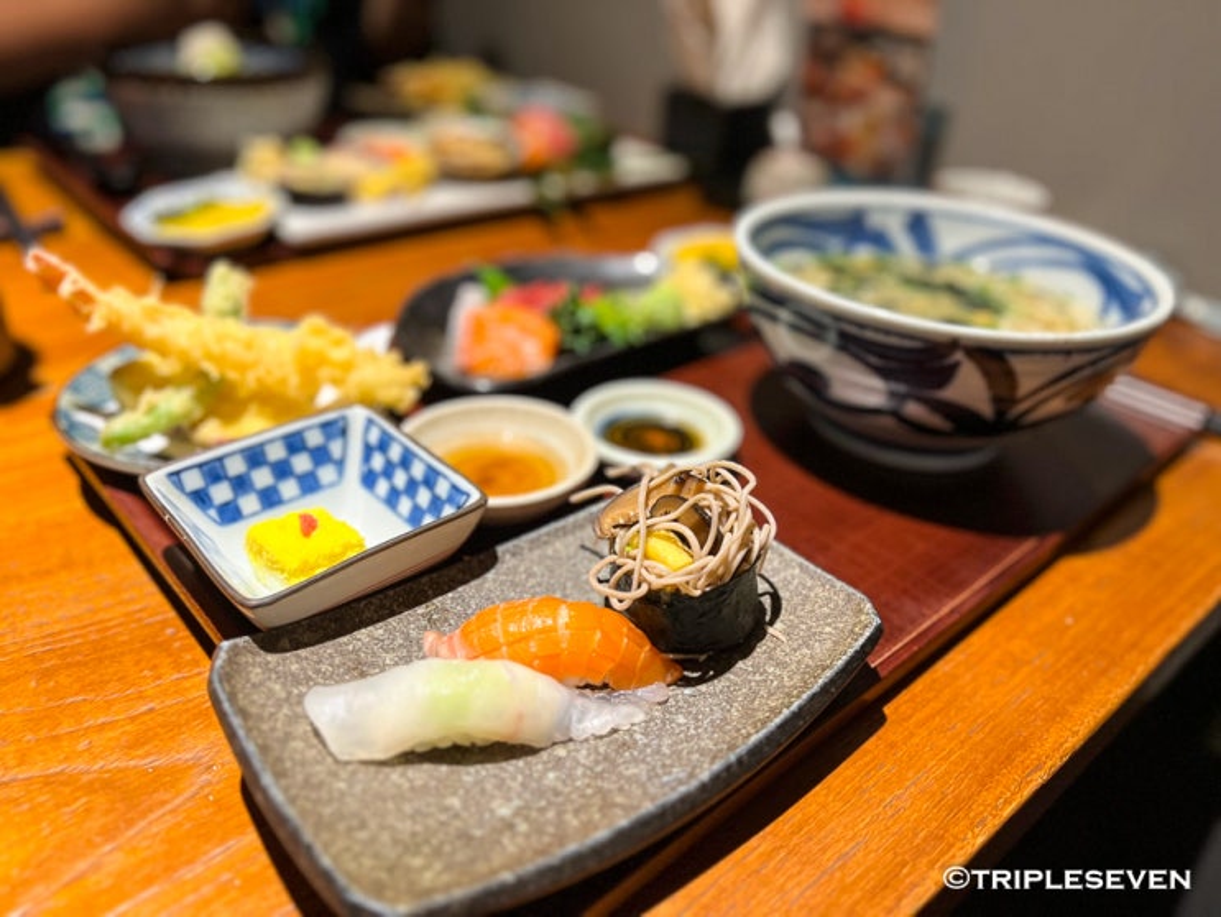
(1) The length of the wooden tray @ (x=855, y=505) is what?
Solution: 37.3 centimeters.
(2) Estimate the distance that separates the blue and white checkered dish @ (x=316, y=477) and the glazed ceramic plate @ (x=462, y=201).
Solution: 32.6 centimeters.
